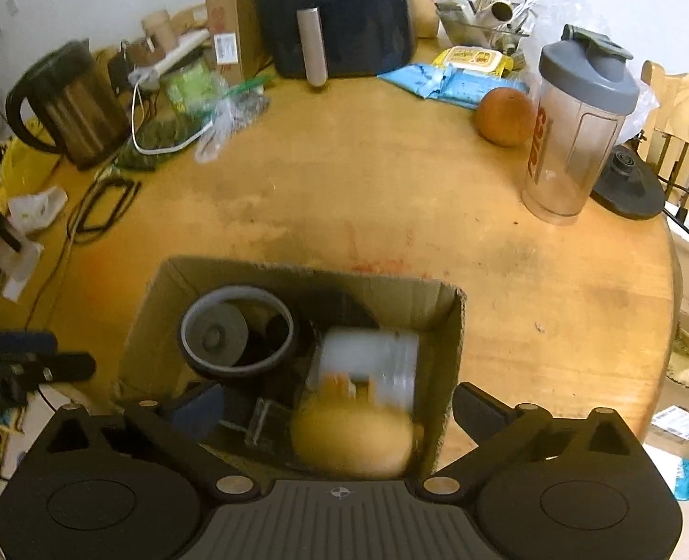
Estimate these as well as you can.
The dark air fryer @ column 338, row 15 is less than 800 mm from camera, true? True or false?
true
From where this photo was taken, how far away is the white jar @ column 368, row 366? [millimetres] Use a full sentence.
The distance from the camera to the white jar @ column 368, row 366 is 216 mm.
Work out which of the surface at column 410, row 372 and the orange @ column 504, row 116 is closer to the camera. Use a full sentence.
The surface at column 410, row 372 and the orange @ column 504, row 116 differ in depth, and the closer of them is the surface at column 410, row 372.
